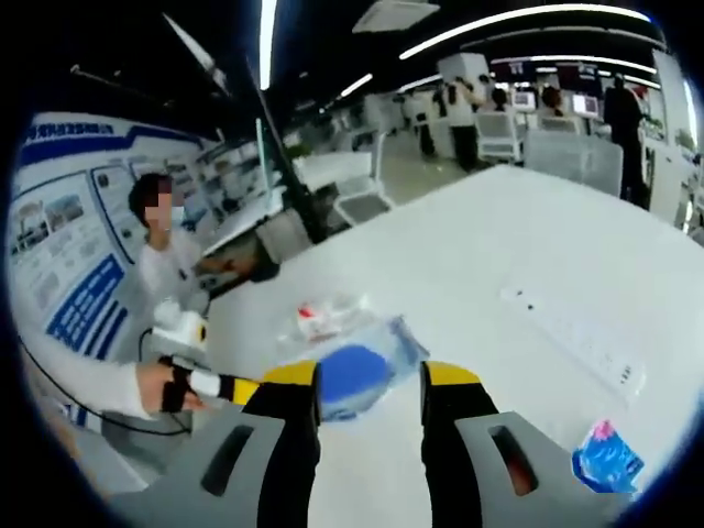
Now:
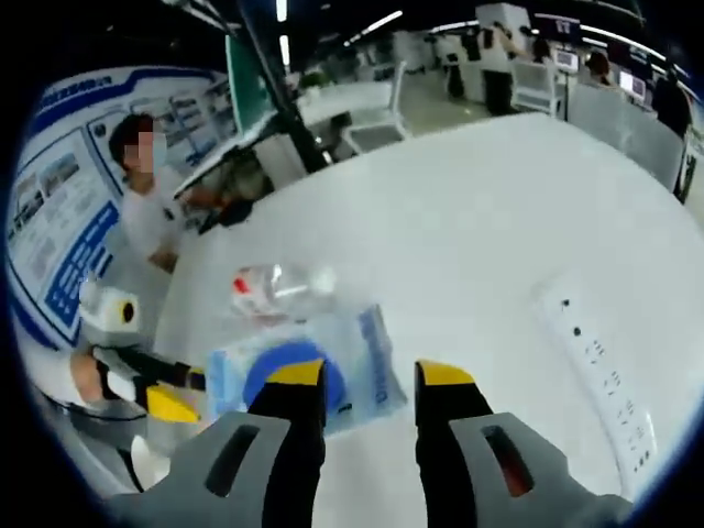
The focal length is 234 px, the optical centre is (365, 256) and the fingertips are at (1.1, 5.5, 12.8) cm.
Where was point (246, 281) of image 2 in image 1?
[310, 309]
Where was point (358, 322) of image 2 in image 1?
[388, 327]
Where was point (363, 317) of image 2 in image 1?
[392, 323]
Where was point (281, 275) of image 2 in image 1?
[331, 303]
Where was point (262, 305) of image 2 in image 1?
[321, 326]
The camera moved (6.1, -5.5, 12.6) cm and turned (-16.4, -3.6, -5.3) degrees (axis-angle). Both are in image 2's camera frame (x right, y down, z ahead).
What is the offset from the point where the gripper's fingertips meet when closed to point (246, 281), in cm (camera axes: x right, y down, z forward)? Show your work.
Same point in image 1: (310, 309)
Lens distortion: too large to triangulate
Estimated depth ≈ 23.0 cm
Right of the camera ≈ -12.9 cm
Down from the camera ≈ 2.7 cm
From the fingertips = (right, down, depth) − fingertips = (-12.9, 2.7, 23.0) − (1.1, 5.5, 12.8) = (-14.0, -2.8, 10.2) cm
Between the fingers? no
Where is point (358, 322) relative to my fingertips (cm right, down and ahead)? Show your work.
Same point in image 1: (388, 327)
Lens distortion: small
With the camera's turn undone = (388, 327) rotated by (16.4, 3.6, 5.3) degrees = (398, 261)
Shift in y = 261 − 322 = -61 px
Pixels from centre = 261 − 256 = 5 px
Depth = (focal length × move down − pixels from centre × move ahead) ÷ shift = (234 × (-5.5) − 5 × 12.6) ÷ (-61) = (-1287 − 63) ÷ (-61) = -1350 ÷ (-61) = 22.1 cm
Right of the camera ≈ -0.7 cm
Down from the camera ≈ 6.5 cm
From the fingertips = (right, down, depth) − fingertips = (-0.7, 6.5, 22.1) − (1.1, 5.5, 12.8) = (-1.8, 1.0, 9.3) cm
Between the fingers? no
